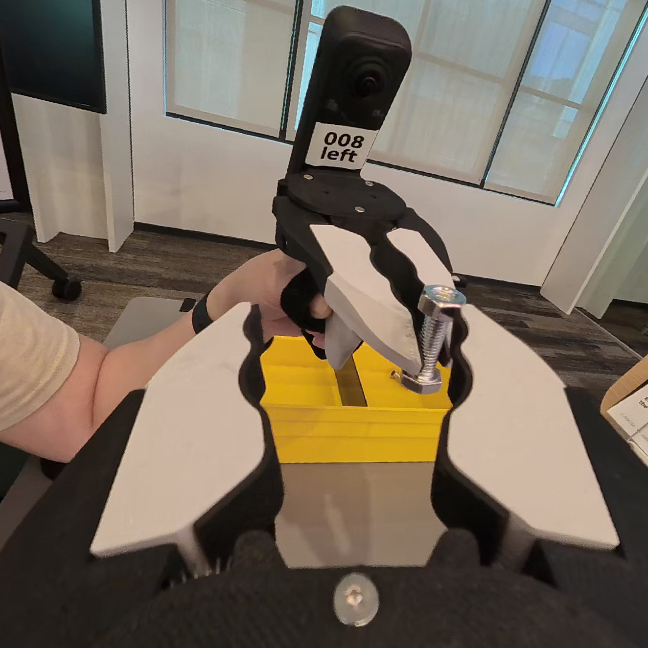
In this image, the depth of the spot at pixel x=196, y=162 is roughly 8.7 ft.
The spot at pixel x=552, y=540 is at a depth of 0.2 ft.
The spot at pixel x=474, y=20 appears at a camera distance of 8.0 ft.
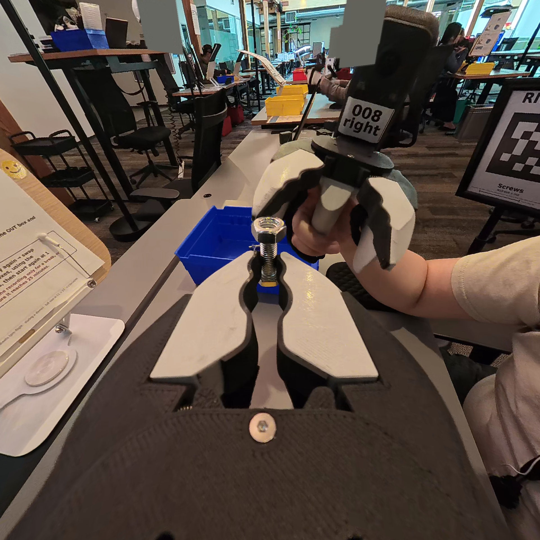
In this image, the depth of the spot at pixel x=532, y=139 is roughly 1.9 ft.
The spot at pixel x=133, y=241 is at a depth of 6.4 ft.
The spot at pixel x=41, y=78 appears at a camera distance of 12.5 ft.
